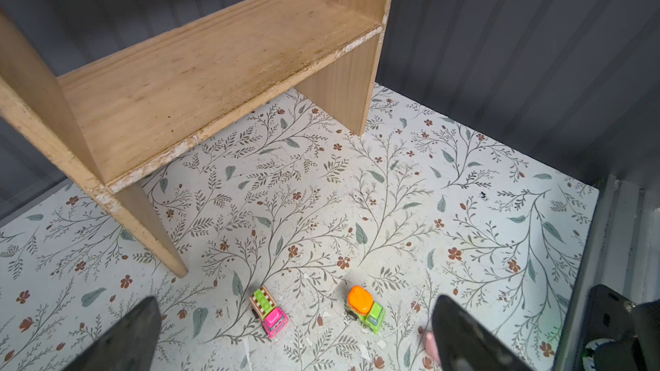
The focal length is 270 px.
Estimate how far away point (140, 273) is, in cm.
40.1
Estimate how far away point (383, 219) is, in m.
0.438
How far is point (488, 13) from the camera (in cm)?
45.8
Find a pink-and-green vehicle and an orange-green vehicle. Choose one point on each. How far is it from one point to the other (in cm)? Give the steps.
Pink-and-green vehicle: pixel (274, 318), depth ≈ 33.6 cm
Orange-green vehicle: pixel (361, 308), depth ≈ 33.4 cm
Difference across the image ≈ 10.6 cm
Depth difference = 33.6 - 33.4 = 0.2 cm
Straight-line distance = √(difference across the image² + depth difference²) = √(10.6² + 0.2²) = 10.6 cm
